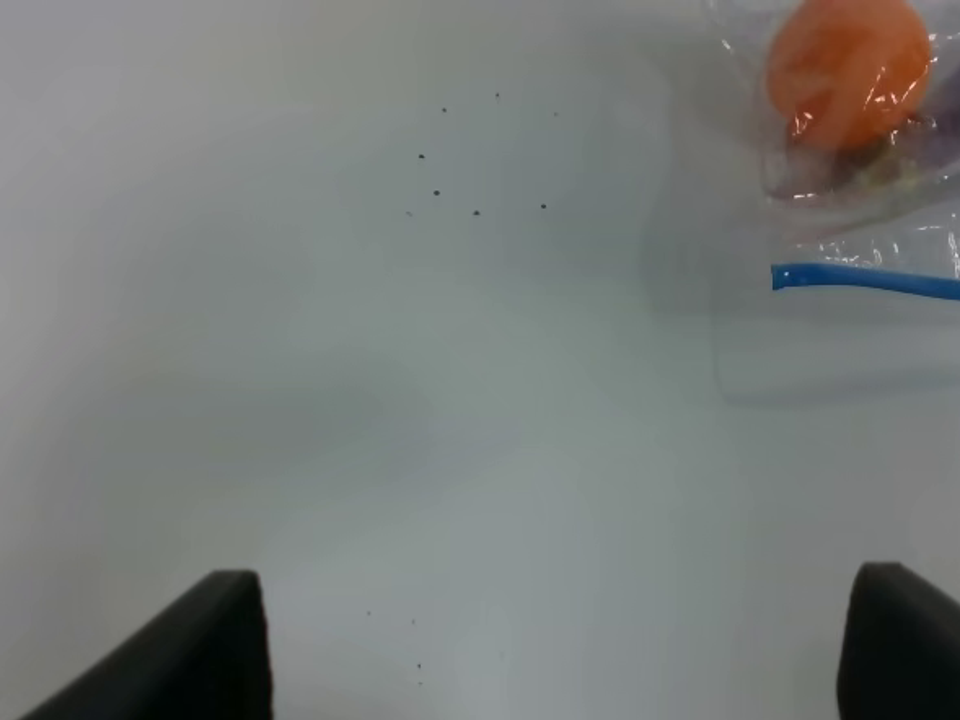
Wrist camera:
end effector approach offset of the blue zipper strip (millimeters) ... 359
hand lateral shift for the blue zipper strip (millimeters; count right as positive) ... 124
